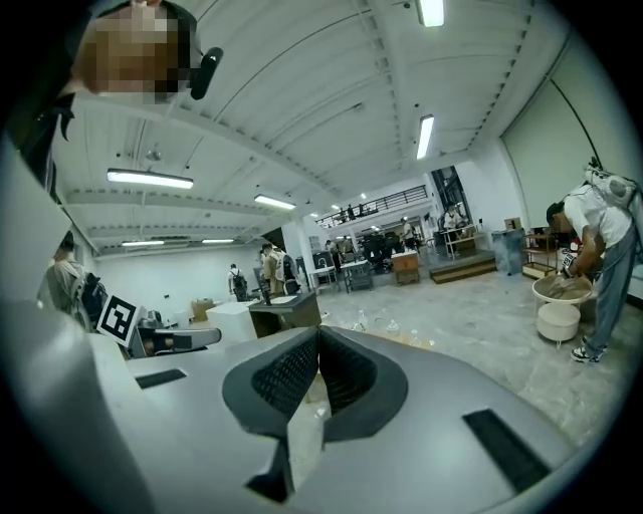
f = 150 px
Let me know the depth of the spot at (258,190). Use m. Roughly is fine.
The spot at (258,190) is at a depth of 3.02 meters.

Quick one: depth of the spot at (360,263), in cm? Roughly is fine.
In camera coordinates, the spot at (360,263) has a depth of 392 centimeters.

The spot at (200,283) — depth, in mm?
The camera sees the spot at (200,283) at a depth of 4560 millimeters.

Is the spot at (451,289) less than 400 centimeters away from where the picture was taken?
Yes

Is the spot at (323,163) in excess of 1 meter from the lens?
Yes

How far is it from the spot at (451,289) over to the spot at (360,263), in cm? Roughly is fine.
The spot at (360,263) lies at a distance from the spot at (451,289) of about 220 centimeters.

